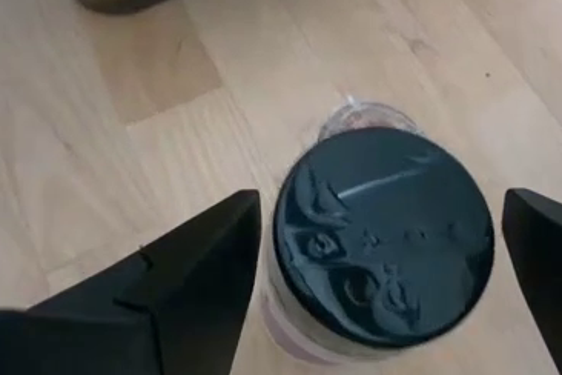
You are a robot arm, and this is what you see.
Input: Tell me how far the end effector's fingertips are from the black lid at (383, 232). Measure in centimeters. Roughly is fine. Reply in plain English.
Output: 2cm.
